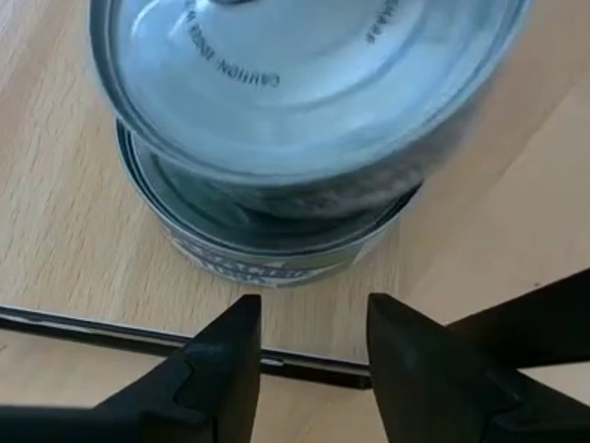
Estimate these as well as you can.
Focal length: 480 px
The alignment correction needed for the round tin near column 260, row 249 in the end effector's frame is one centimetre to the left and one centimetre up.
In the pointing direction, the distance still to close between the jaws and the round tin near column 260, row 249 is three centimetres.
